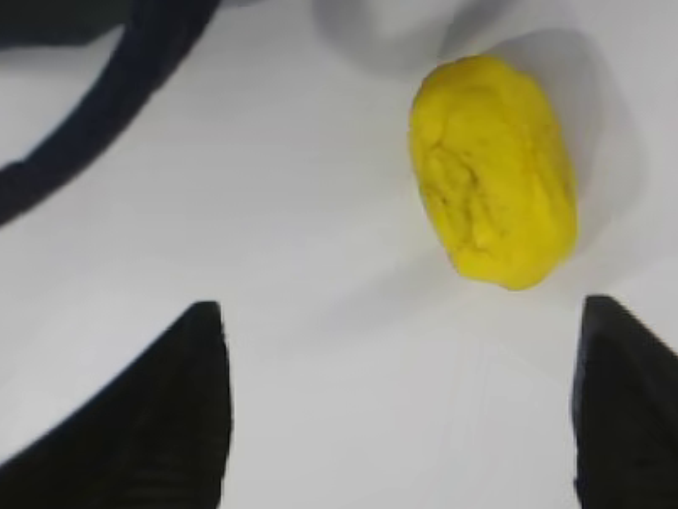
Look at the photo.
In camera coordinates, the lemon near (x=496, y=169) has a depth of 0.23 m.
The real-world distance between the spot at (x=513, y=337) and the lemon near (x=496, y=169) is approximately 0.07 m.
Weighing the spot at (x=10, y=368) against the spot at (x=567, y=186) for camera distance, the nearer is the spot at (x=567, y=186).
